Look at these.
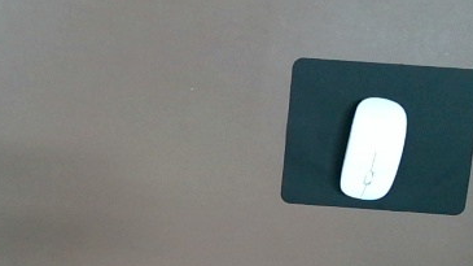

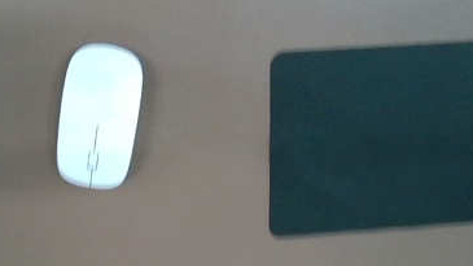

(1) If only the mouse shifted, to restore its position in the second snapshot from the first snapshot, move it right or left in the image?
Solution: left
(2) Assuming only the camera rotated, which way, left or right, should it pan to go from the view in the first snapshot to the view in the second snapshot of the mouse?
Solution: right
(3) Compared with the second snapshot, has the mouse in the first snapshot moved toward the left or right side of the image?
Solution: right
